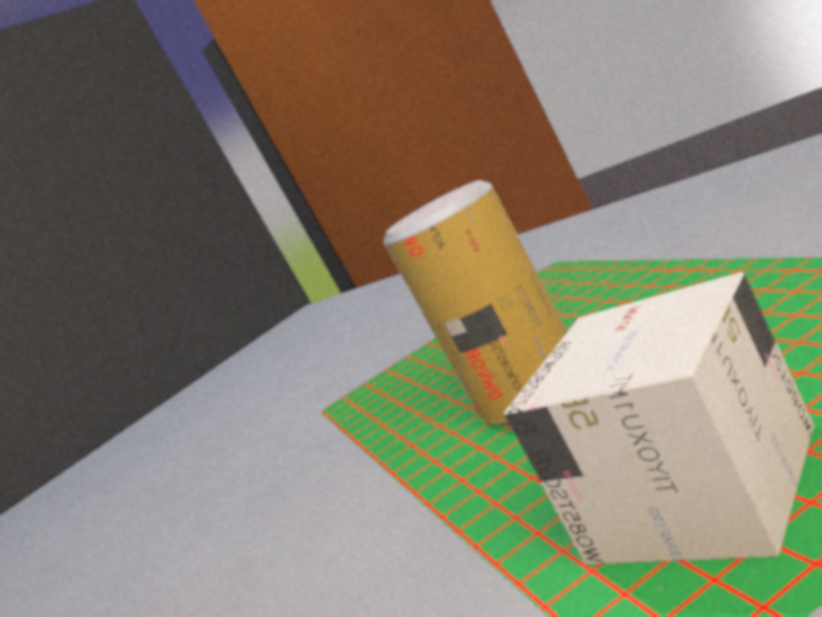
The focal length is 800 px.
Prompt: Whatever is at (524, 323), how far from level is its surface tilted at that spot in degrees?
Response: around 90 deg

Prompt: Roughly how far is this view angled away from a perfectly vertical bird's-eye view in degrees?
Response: around 79 deg

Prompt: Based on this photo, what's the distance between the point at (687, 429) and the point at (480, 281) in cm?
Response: around 18 cm

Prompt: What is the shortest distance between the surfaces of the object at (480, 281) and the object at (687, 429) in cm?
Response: around 9 cm

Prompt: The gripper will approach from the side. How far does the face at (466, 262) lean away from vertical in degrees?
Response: around 0 deg

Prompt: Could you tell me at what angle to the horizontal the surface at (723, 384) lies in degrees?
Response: around 90 deg

